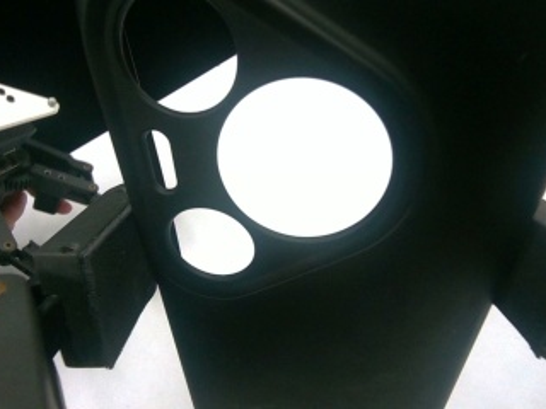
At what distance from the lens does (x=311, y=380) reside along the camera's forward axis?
95 millimetres

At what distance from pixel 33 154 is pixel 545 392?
388 mm

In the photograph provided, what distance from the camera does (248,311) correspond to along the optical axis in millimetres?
86

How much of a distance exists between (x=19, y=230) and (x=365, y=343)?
1.486 feet

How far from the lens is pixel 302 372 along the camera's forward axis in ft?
0.309

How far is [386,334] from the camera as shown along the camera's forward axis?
86 millimetres

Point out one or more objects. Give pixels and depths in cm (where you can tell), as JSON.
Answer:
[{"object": "phone case", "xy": [400, 299], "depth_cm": 8.0}, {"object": "white worktop", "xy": [307, 154]}]

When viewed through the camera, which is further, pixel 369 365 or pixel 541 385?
pixel 541 385

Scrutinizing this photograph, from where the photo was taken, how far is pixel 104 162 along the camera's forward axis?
1.548 feet

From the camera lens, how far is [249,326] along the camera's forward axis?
0.088 m

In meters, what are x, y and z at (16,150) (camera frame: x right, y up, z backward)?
(-0.188, 0.039, -0.276)

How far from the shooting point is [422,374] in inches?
3.63

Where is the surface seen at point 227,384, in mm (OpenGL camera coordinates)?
(-12, -48, -99)

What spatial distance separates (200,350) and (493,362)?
212 millimetres

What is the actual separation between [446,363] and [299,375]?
0.037m

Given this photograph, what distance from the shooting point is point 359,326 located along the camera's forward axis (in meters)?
0.085

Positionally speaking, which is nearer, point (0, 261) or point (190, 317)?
point (190, 317)

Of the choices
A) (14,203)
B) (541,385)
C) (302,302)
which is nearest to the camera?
(302,302)
